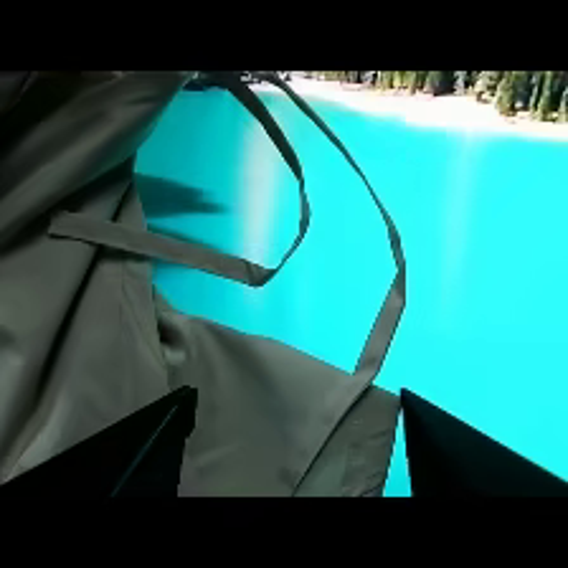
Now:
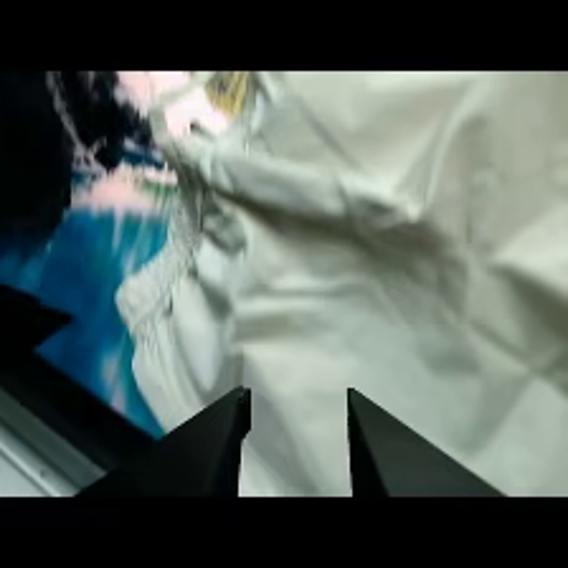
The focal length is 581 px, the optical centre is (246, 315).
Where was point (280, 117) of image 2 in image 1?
out of view
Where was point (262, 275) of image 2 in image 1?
out of view
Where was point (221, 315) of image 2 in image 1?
out of view
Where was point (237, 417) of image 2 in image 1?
on the gripper
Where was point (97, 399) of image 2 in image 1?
out of view
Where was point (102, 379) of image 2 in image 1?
out of view
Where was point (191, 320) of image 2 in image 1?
out of view
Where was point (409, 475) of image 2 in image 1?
on the gripper
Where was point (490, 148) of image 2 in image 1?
out of view
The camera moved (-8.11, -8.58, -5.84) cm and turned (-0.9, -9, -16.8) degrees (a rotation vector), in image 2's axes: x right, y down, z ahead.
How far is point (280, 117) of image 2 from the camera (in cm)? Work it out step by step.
Same point in image 1: out of view, so can't triangulate
Depth ≈ 44.1 cm
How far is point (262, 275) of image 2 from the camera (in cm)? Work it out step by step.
Same point in image 1: out of view, so can't triangulate
Depth ≈ 43.7 cm
